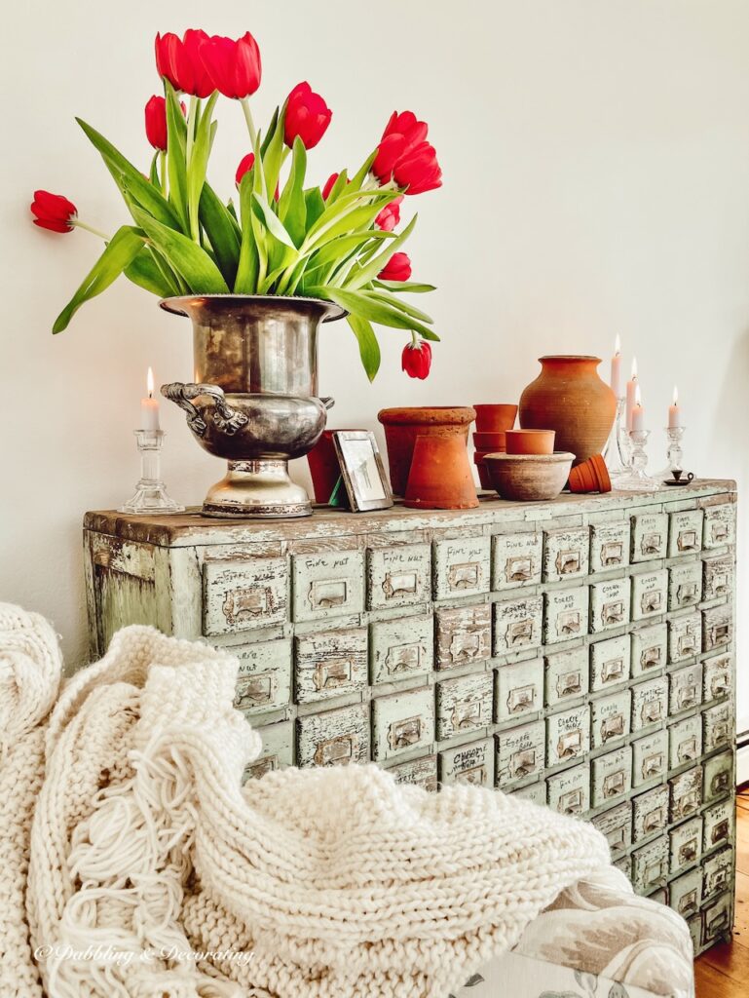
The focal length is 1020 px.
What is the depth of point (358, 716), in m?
1.192
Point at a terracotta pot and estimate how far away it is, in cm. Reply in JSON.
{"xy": [571, 404], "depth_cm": 155.3}
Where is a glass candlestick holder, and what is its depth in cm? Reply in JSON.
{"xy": [151, 479], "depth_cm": 124.9}
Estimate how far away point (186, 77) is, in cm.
106.5
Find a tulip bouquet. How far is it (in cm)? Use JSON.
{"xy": [261, 207], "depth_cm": 109.2}
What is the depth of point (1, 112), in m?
1.215
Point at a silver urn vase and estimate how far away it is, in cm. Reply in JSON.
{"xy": [253, 397], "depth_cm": 113.8}
